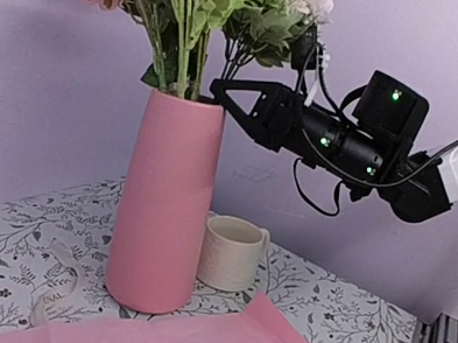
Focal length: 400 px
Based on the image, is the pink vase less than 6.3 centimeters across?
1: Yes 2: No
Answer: 2
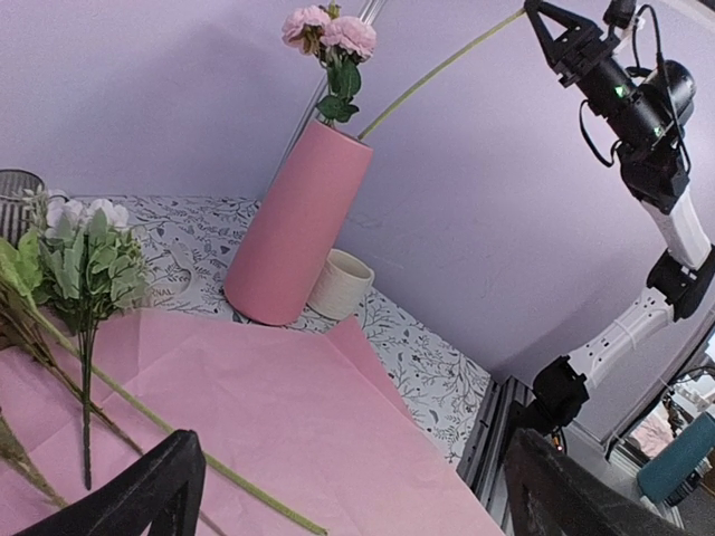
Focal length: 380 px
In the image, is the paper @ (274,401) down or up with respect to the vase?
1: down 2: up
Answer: 1
